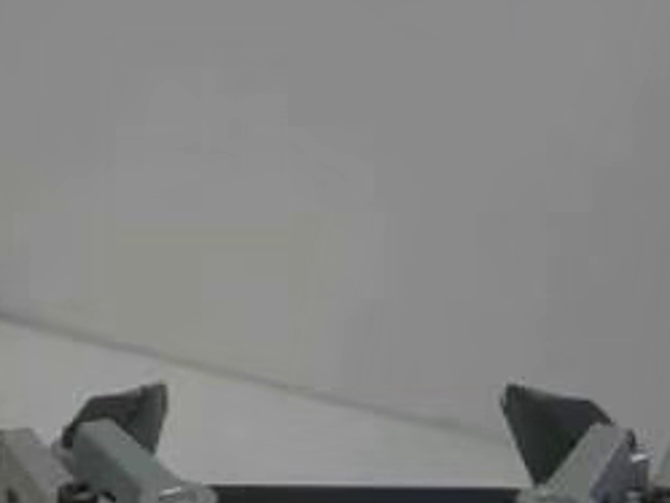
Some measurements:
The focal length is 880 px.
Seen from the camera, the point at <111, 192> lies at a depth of 24 inches.
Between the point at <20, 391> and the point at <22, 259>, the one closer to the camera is the point at <20, 391>.
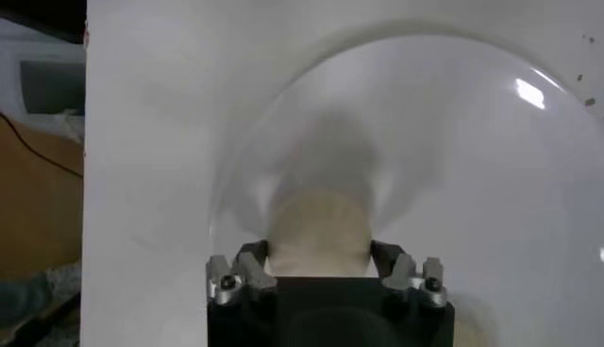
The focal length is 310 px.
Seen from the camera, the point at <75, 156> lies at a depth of 37 inches.
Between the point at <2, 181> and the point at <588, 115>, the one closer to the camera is the point at <588, 115>.
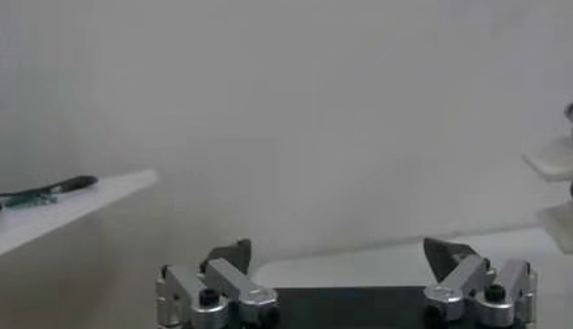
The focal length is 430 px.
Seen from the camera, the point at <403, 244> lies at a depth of 28 inches.
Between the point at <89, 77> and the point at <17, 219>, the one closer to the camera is the point at <17, 219>.
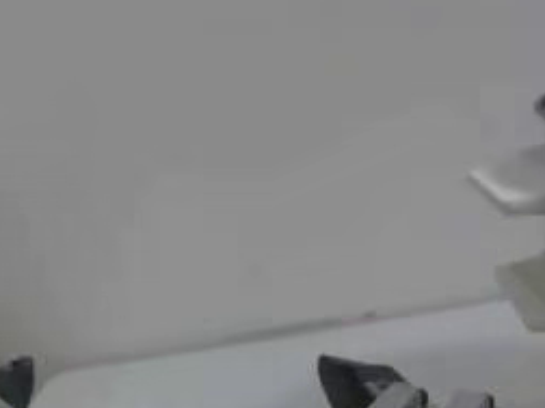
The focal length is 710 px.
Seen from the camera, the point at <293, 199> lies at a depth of 28 inches.
